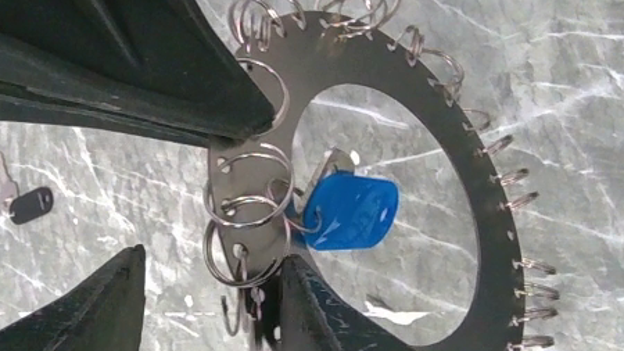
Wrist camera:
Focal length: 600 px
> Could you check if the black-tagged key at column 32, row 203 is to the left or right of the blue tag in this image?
left
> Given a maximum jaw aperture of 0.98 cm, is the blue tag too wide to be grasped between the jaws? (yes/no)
yes
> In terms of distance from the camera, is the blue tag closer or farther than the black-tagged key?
closer
